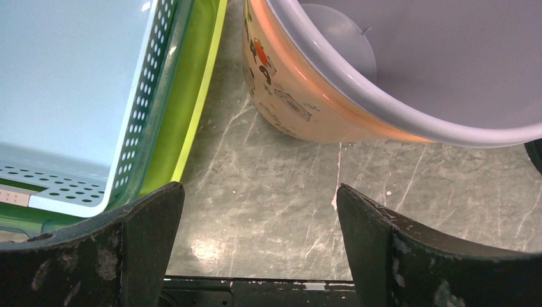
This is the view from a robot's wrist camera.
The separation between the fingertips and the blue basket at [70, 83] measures 299 millimetres.
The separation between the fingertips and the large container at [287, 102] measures 98 millimetres.
